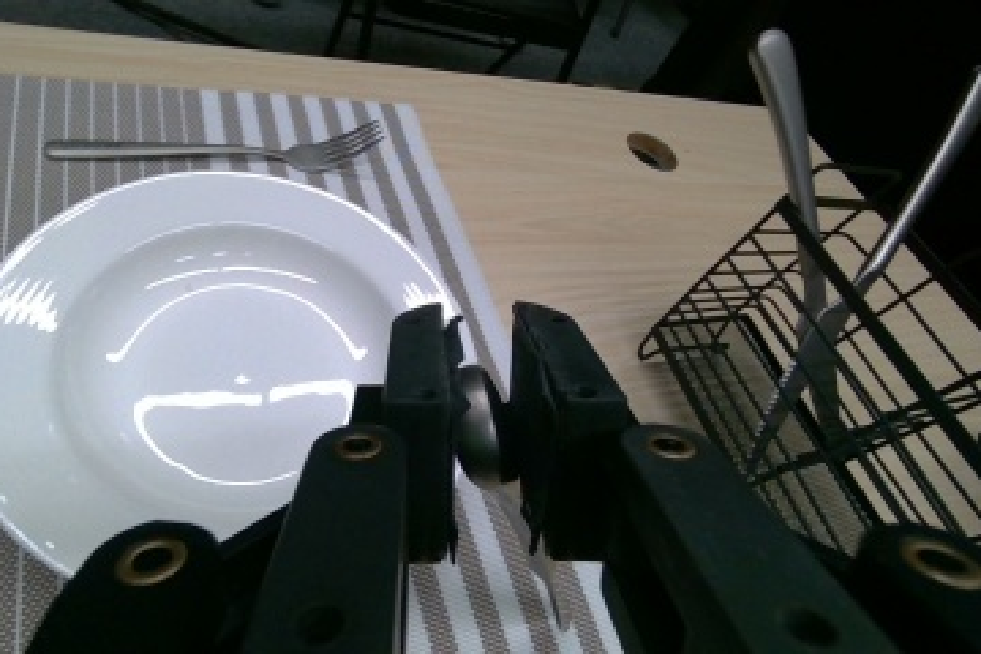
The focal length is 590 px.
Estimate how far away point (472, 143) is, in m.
0.45
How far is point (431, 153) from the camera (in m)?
0.42
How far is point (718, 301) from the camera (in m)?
0.42
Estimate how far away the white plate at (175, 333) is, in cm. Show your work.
Actual span ≈ 20.1 cm
Edge pixels: (14, 532), (312, 189)
Span in pixels = √((312 − 14)² + (532 − 189)²) = 454 px
Distance from the camera = focal length × actual span ÷ span in pixels = 590 × 20.1 ÷ 454 = 26.1 cm
